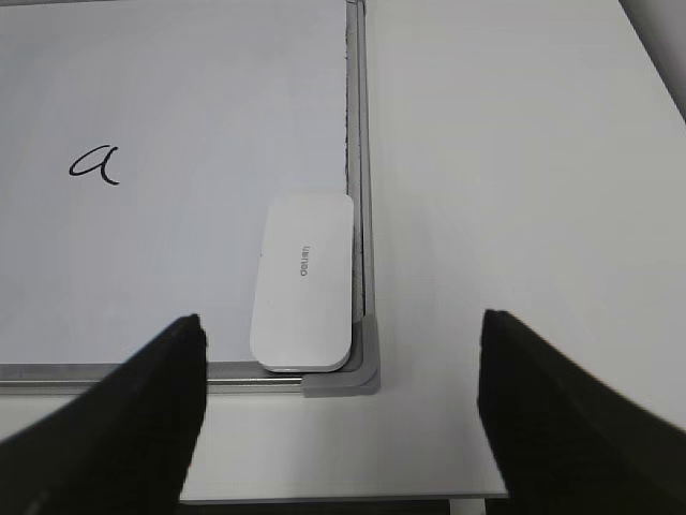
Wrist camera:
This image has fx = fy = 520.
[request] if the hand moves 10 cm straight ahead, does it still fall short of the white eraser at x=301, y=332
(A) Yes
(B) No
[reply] (A)
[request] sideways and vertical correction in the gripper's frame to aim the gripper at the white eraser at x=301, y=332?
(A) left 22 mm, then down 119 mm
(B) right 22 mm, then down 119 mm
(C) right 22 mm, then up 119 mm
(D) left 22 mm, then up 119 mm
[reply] (A)
